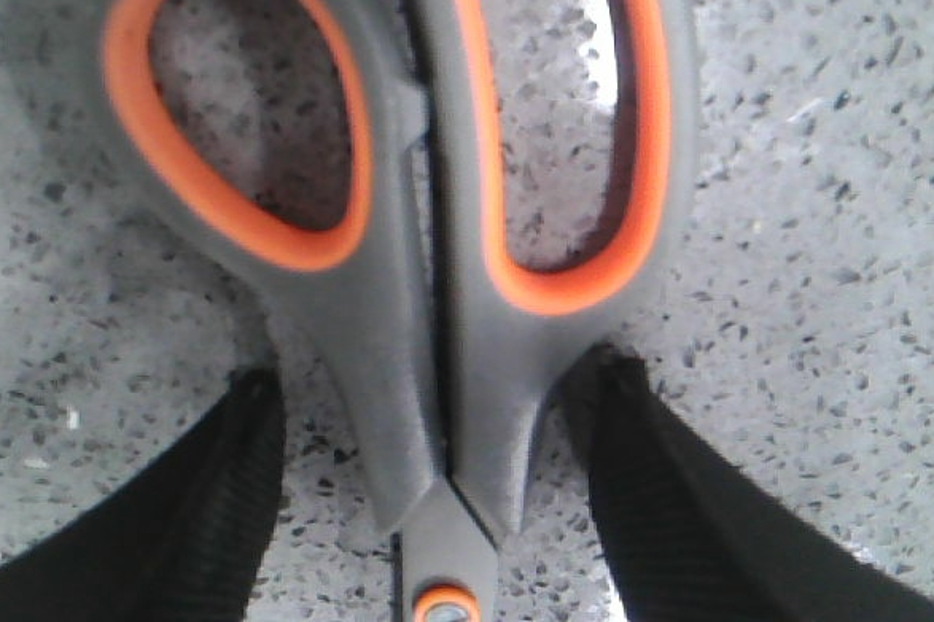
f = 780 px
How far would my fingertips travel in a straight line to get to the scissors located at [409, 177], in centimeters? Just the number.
3.9

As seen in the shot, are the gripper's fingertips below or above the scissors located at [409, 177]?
below

